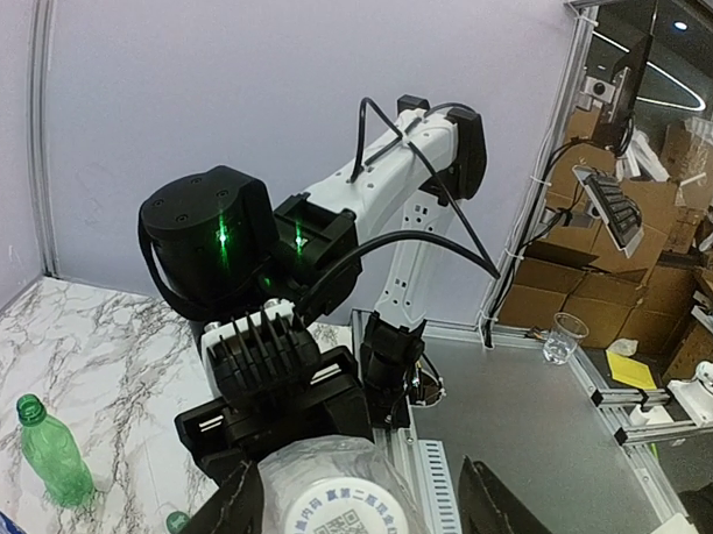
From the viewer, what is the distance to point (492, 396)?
0.657 metres

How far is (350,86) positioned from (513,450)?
65.6 cm

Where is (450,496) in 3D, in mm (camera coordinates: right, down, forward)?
(126, 307, 456)

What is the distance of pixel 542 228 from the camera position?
729 millimetres

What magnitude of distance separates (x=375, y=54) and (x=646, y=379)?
267.3 cm

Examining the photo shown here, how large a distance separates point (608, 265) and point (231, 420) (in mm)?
2462

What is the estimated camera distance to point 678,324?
7.382 feet

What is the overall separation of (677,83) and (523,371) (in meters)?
2.550

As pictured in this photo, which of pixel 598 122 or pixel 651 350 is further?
pixel 651 350

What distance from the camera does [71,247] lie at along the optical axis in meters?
0.735

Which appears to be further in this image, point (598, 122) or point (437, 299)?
point (437, 299)

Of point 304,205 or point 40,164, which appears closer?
point 304,205

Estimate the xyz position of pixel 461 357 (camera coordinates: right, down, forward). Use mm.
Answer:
(209, 179, 746)

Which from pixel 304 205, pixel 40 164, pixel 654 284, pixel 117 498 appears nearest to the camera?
pixel 304 205

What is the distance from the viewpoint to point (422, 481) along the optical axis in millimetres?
473

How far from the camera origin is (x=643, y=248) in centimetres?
200.5

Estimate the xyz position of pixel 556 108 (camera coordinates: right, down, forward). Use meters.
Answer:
(0.370, -0.297, 0.629)

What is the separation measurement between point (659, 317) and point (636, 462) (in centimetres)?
237.7

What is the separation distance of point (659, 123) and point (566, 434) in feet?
8.065

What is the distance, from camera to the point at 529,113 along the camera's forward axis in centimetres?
64.0

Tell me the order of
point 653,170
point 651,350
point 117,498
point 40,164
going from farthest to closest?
point 651,350 > point 653,170 > point 40,164 > point 117,498

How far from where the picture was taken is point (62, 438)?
297mm

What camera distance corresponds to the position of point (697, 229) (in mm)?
2065
